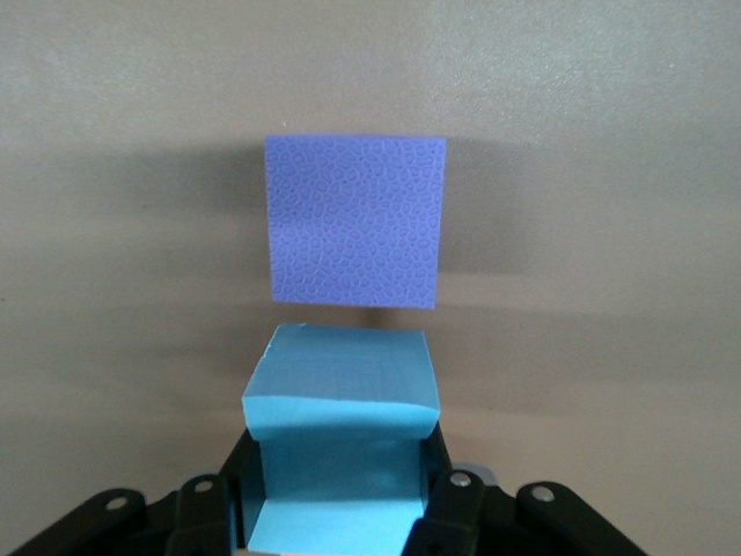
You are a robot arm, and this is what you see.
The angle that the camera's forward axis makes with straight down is 20 deg.
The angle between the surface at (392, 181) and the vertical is 89 deg.
